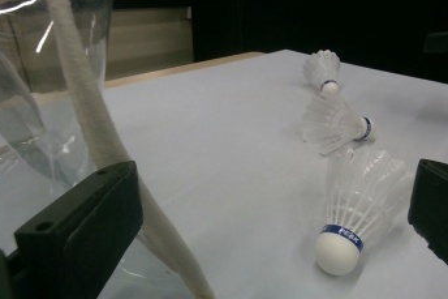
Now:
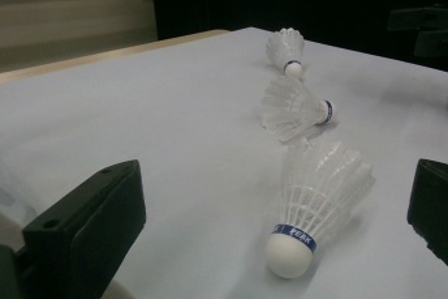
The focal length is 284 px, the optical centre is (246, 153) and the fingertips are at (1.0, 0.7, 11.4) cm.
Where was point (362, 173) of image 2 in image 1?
[407, 180]
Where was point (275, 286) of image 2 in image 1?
[323, 282]
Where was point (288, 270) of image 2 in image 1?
[337, 267]
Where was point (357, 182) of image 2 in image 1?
[402, 189]
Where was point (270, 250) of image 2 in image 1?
[319, 247]
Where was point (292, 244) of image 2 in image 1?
[341, 242]
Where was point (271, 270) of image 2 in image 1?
[320, 267]
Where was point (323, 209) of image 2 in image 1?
[370, 212]
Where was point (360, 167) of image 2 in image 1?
[404, 175]
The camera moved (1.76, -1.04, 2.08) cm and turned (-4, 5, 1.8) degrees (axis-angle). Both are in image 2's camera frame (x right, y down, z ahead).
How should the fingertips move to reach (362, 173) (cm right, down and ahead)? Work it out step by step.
Same point in image 1: (407, 180)
Lens distortion: small
Corrected for the turn = (407, 180) rotated by (4, -5, -1.8) degrees = (376, 155)
Disparity in y = 155 - 173 = -18 px
Pixels from centre = 155 - 153 = 2 px
Depth = (focal length * move down - pixels from centre * move ahead) / disparity = (284 * (-1.04) - 2 * 2.08) / (-18) = (-295.36 - 4.16) / (-18) = -299.52 / (-18) = 16.6 cm
Right of the camera = (x - centre x) * depth / focal length = (362 - 246) * 16.6 / 284 = 6.8 cm
Down from the camera = (y - centre y) * depth / focal length = (173 - 153) * 16.6 / 284 = 1.2 cm
Offset = (right, down, depth) - fingertips = (6.8, 1.2, 16.6) - (1.0, 0.7, 11.4) = (5.8, 0.5, 5.2) cm
Between the fingers? no
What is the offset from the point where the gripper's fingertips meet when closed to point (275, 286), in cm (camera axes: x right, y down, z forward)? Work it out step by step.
Same point in image 1: (323, 282)
Lens distortion: small
Corrected for the turn = (323, 282) rotated by (4, -5, -1.8) degrees = (299, 255)
Disparity in y = 255 - 286 = -31 px
Pixels from centre = 255 - 153 = 102 px
Depth = (focal length * move down - pixels from centre * move ahead) / disparity = (284 * (-1.04) - 102 * 2.08) / (-31) = (-295.36 - 212.16) / (-31) = -507.52 / (-31) = 16.4 cm
Right of the camera = (x - centre x) * depth / focal length = (275 - 246) * 16.4 / 284 = 1.7 cm
Down from the camera = (y - centre y) * depth / focal length = (286 - 153) * 16.4 / 284 = 7.7 cm
Offset = (right, down, depth) - fingertips = (1.7, 7.7, 16.4) - (1.0, 0.7, 11.4) = (0.7, 7.0, 5.0) cm
Between the fingers? no
